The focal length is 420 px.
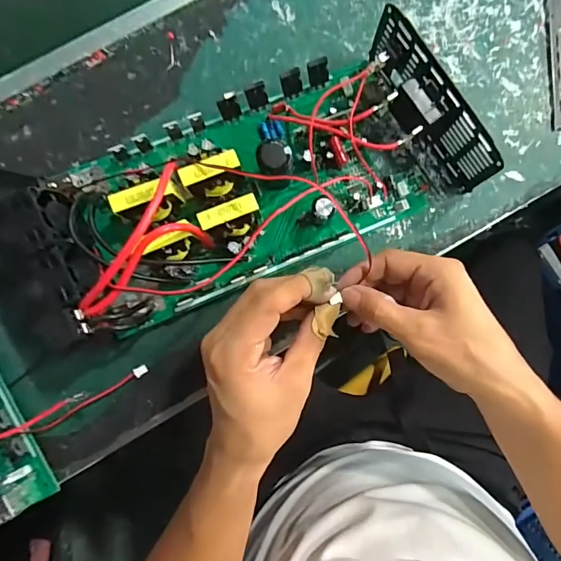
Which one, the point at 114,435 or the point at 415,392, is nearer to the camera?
the point at 114,435

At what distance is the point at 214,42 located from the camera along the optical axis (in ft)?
1.13

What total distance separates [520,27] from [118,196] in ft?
1.12

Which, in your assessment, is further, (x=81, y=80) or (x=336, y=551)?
(x=81, y=80)

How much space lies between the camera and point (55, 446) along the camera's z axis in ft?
1.11

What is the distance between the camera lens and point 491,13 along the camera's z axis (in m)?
0.33

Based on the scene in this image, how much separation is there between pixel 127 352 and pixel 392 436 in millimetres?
297

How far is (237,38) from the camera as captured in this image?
1.126ft

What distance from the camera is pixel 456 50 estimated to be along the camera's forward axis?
0.33 meters

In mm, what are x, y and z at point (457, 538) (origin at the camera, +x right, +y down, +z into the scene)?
(140, 204, 304)

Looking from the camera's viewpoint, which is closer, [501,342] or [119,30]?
[501,342]

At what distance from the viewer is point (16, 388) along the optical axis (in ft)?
1.13

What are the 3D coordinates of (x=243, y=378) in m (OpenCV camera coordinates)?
(-0.019, 0.058, 0.249)

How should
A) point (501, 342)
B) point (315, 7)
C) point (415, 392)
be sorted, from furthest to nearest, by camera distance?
point (415, 392) > point (315, 7) > point (501, 342)

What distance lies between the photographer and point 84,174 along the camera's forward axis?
0.34m

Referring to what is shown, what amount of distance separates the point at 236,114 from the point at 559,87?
10.51 inches

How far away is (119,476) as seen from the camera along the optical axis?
1.12 meters

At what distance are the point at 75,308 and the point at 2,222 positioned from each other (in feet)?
0.24

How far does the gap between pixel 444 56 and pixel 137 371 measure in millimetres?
349

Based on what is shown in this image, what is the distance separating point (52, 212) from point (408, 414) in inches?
15.87

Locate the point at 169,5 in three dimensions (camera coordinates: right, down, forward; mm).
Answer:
(-83, -216, 351)

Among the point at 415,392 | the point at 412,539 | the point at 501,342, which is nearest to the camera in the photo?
the point at 501,342

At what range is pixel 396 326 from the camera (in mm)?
251
